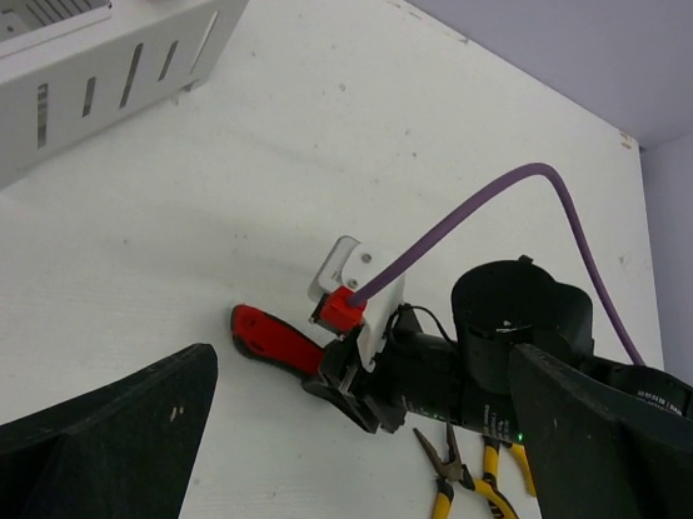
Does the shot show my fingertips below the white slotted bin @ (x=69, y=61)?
Yes.
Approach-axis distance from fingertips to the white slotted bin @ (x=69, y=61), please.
17.7 centimeters.
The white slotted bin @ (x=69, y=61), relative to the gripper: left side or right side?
Left.
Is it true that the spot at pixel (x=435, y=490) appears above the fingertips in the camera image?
No.
